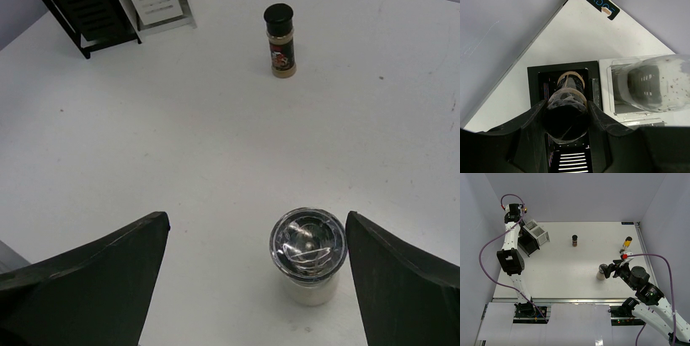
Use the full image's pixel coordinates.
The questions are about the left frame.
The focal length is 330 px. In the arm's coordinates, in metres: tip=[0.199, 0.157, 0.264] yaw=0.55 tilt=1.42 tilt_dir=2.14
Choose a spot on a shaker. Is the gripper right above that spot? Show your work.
Shaker: pixel (307, 257)
Going straight down, the gripper lands at: (292, 312)
Error right in the image ≈ 0.021 m
Error up in the image ≈ 0.021 m
Image right, in the arm's axes = (cos(yaw), sin(yaw)) = (cos(0.55), sin(0.55)) = (0.853, 0.523)
Image up, in the arm's axes = (-sin(yaw), cos(yaw)) = (-0.523, 0.853)
Move = error right · image right + error up · image up = 0.021 · (0.853, 0.523) + 0.021 · (-0.523, 0.853) = (0.007, 0.029) m
New position = tip + move = (0.199, 0.157) + (0.007, 0.029) = (0.206, 0.186) m
Distance to move = √(0.007² + 0.029²) = 0.030 m
Lined up (within 0.02 m)? 0.030 ≥ 0.02, so no
